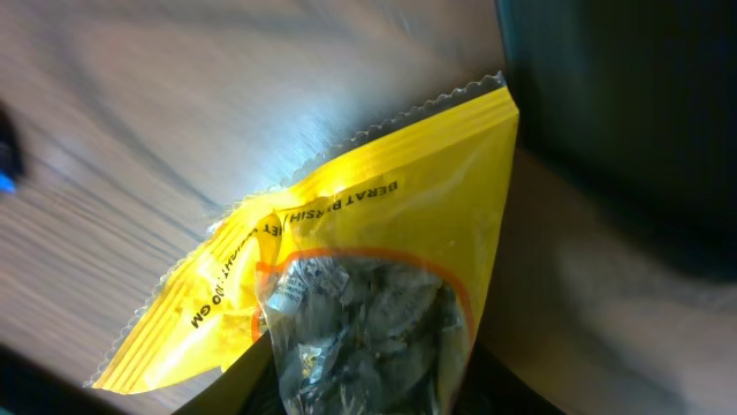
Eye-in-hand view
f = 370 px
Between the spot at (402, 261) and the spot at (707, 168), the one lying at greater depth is the spot at (707, 168).
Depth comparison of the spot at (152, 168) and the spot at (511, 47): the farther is the spot at (152, 168).
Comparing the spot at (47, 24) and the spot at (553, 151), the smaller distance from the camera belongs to the spot at (553, 151).
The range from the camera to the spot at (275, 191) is 12.2 centimetres.
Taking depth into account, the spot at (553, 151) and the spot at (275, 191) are 8.4 centimetres apart.
